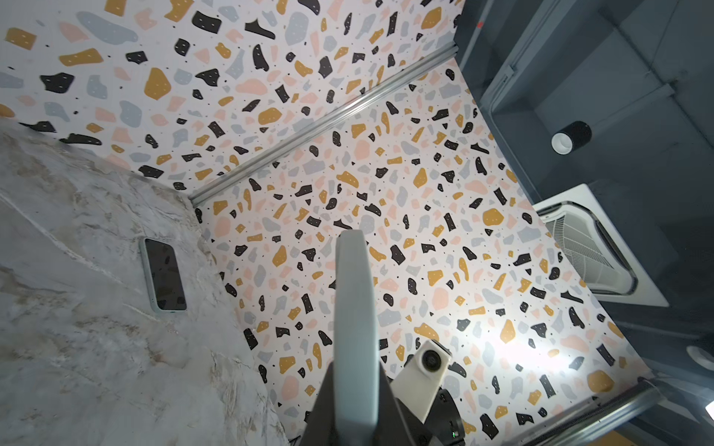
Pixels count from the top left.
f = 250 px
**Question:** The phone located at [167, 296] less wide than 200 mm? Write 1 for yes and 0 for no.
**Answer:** 1

